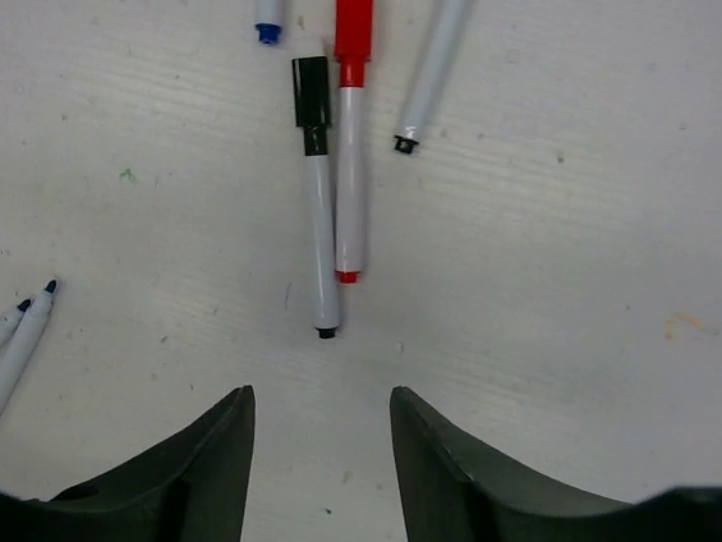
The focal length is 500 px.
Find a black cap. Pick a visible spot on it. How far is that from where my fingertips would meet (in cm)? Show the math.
Where the fingertips would meet: pixel (321, 375), depth ≈ 14.9 cm
Black cap: pixel (311, 70), depth ≈ 17.5 cm
Ahead = object depth - fingertip depth = 17.5 - 14.9 = 2.6 cm
Right of the fingertips ≈ -0.4 cm
Down from the fingertips ≈ -10.3 cm
Straight-line distance = sqrt(ahead^2 + right^2 + down^2) = sqrt(2.6^2 + (-0.4)^2 + (-10.3)^2) = 10.6 cm
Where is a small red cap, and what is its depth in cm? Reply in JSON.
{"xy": [345, 278], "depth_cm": 19.6}
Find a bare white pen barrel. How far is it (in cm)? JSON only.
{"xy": [410, 120], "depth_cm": 18.0}
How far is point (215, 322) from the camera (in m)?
0.214
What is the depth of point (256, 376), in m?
0.218
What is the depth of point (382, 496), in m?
0.227
